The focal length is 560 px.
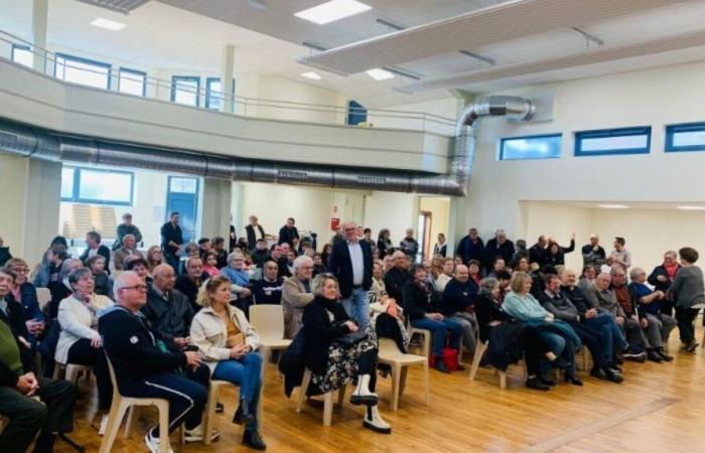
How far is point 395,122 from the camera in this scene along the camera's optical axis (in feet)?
45.1

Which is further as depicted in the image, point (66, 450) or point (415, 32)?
point (415, 32)

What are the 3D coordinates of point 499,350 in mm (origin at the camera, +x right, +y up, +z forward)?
(1370, -1163, 5238)

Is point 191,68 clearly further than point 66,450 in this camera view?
Yes

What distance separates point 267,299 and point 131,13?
6744 mm

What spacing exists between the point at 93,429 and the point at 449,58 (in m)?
8.17

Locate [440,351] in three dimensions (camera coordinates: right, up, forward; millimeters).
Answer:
(906, -1290, 5762)

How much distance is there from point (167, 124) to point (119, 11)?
3.13m

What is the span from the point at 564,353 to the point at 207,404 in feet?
12.0

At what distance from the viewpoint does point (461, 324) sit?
5867 millimetres

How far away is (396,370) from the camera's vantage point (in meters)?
4.33

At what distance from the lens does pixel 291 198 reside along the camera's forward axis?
1384 centimetres

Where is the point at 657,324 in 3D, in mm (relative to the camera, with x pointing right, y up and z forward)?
(3777, -1217, 6945)

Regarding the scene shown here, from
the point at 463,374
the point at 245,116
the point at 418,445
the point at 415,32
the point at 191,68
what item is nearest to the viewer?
the point at 418,445

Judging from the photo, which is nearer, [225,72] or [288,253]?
[288,253]

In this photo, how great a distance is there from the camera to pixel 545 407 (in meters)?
4.77

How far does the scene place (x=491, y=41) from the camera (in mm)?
7086

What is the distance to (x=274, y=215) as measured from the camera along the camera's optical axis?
13.7 m

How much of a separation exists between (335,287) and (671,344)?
244 inches

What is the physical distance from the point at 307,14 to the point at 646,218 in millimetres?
7962

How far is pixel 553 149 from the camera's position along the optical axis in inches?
418

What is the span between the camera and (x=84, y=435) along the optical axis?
11.5 feet

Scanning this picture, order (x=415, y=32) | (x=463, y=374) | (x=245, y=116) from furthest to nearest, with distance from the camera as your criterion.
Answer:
1. (x=245, y=116)
2. (x=415, y=32)
3. (x=463, y=374)
